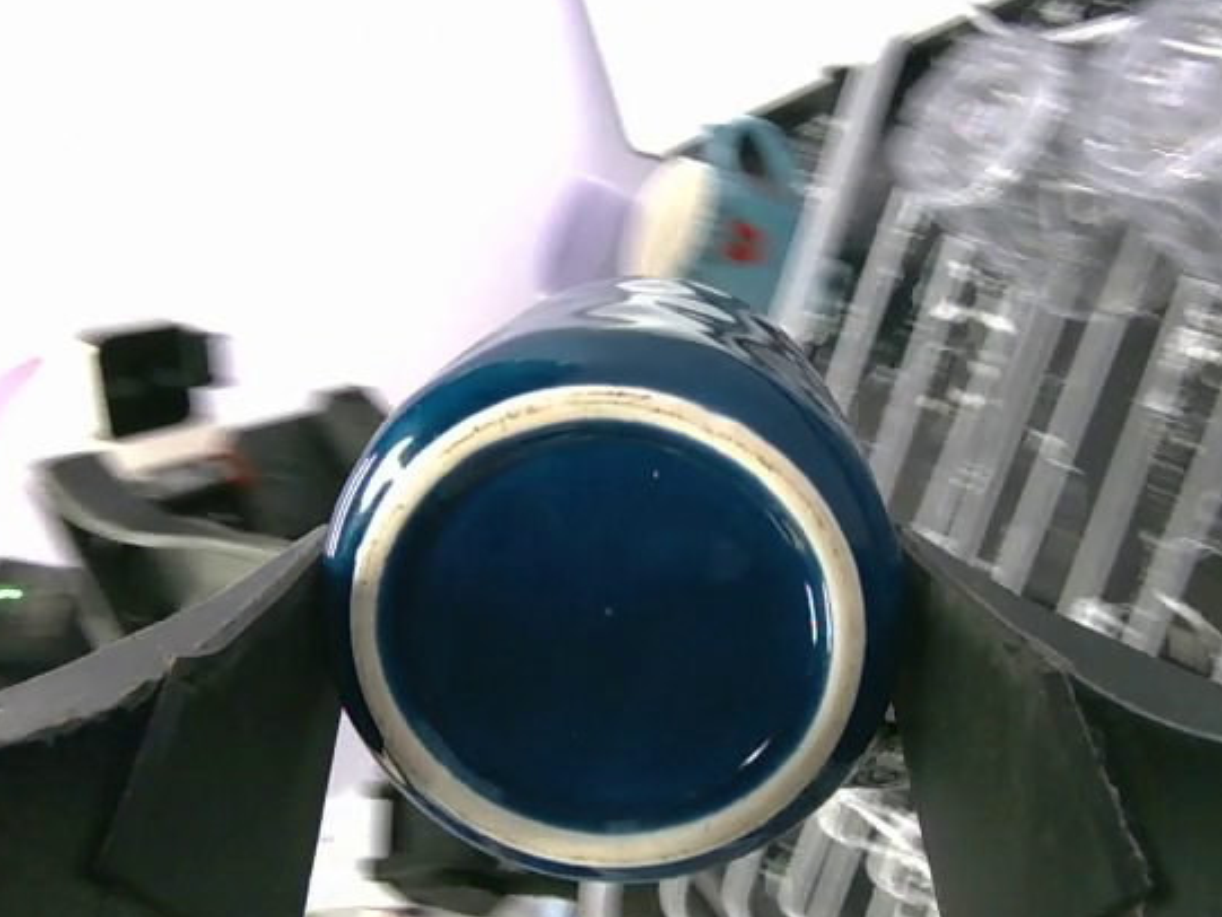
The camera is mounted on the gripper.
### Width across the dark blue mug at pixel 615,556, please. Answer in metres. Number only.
0.078

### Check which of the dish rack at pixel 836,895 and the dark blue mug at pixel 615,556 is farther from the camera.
dish rack

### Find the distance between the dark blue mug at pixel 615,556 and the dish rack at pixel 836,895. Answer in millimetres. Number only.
366

